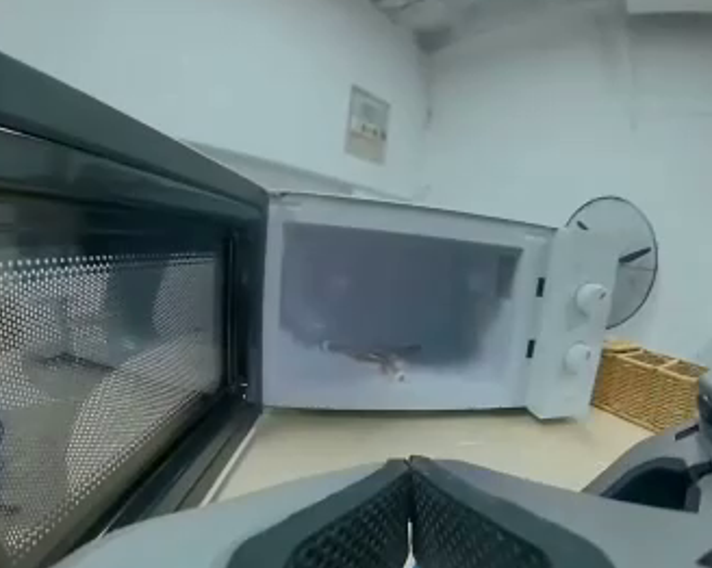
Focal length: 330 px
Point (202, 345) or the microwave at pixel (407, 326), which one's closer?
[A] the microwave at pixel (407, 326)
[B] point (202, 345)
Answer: [B]
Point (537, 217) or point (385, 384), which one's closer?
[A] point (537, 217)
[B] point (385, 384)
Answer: [B]
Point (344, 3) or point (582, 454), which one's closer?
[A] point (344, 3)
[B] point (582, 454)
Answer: [B]
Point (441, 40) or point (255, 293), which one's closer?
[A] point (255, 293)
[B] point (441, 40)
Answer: [A]
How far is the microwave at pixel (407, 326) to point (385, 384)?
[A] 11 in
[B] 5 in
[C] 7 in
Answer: [C]
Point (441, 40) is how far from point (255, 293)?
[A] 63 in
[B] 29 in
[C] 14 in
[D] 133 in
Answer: [D]
